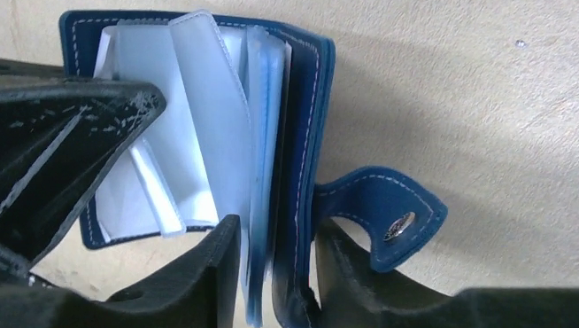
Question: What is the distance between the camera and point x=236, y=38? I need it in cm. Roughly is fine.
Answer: 15

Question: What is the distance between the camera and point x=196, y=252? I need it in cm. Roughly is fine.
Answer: 10

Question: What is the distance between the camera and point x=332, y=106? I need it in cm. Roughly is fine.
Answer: 16

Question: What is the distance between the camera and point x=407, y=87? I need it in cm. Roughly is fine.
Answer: 14

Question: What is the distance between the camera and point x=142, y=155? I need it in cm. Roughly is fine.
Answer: 16

